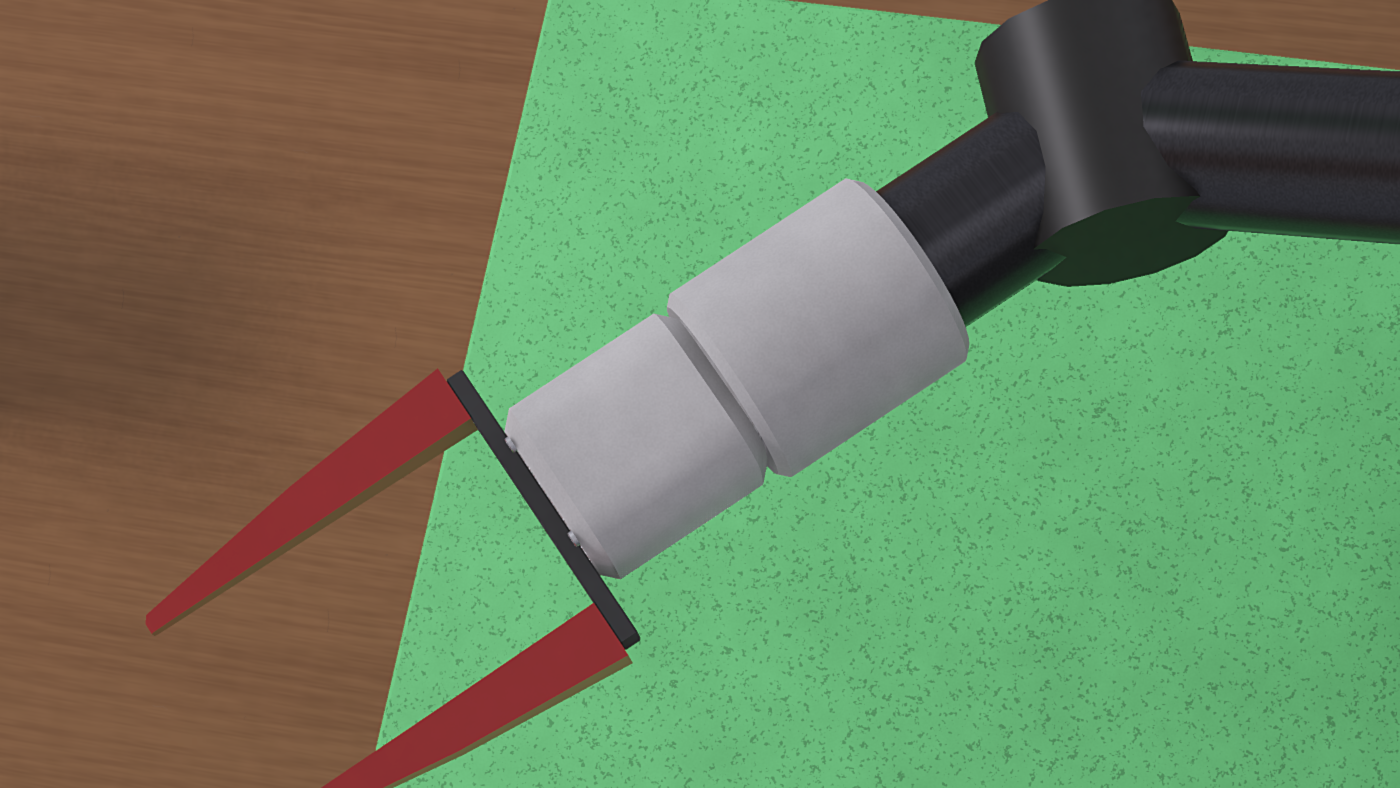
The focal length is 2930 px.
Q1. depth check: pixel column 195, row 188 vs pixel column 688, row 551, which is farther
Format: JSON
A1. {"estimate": "pixel column 195, row 188"}

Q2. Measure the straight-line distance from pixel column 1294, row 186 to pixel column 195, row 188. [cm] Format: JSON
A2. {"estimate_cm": 154.1}

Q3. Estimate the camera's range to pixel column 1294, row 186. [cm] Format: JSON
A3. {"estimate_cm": 83.3}

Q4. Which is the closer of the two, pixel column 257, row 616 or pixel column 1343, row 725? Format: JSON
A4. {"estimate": "pixel column 1343, row 725"}

